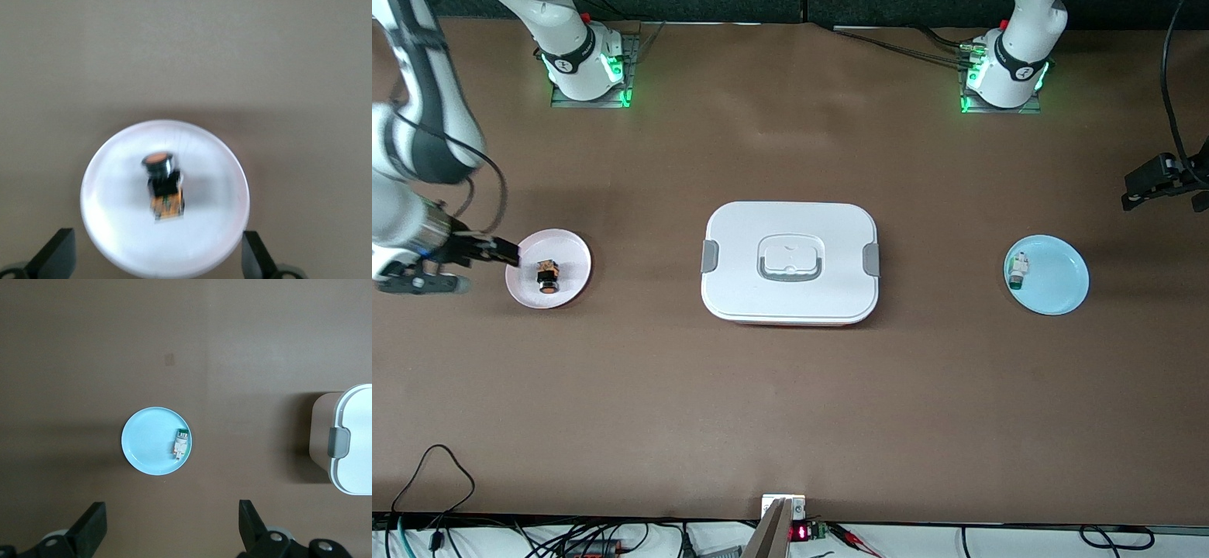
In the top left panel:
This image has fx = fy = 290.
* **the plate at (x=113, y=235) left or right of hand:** Left
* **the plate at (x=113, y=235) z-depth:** 33.6 centimetres
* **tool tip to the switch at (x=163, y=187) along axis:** 13.4 centimetres
